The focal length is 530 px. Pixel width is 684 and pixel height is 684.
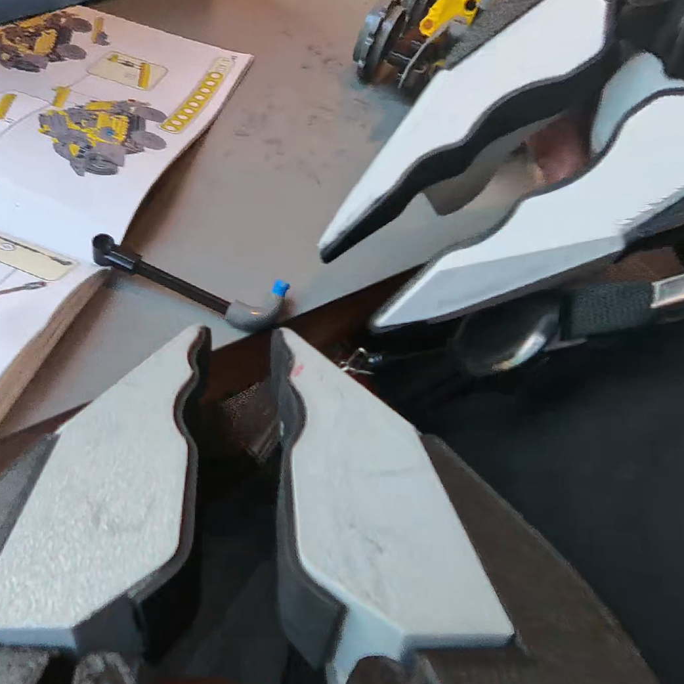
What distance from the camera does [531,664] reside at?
6.3 centimetres

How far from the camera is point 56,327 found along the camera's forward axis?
5.66 inches

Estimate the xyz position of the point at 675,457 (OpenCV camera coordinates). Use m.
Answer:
(0.076, 0.029, 0.141)

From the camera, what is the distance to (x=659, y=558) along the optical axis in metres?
0.125

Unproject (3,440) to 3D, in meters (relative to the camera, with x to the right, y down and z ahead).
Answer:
(-0.091, 0.027, 0.125)

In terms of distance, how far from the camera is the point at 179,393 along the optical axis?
0.329 ft

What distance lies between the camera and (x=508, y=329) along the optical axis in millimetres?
176

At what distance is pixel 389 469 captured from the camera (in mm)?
89

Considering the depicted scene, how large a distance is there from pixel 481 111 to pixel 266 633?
6.30 inches

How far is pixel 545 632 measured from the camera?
6.7 centimetres

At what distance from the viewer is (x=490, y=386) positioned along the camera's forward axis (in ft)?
0.578

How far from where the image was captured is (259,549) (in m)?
0.156

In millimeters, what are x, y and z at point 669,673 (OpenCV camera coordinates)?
(61, 65, 111)
